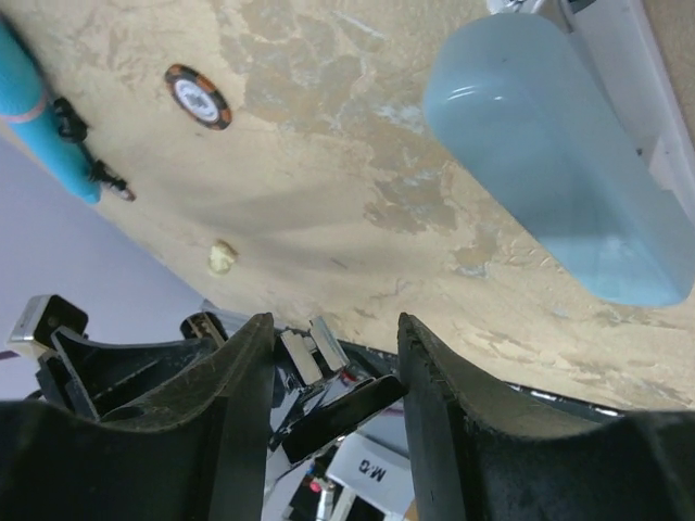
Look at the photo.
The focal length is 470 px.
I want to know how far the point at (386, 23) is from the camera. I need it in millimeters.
152

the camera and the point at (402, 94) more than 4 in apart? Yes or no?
yes

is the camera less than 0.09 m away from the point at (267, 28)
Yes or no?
no

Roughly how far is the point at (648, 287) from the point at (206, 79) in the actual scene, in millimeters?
207

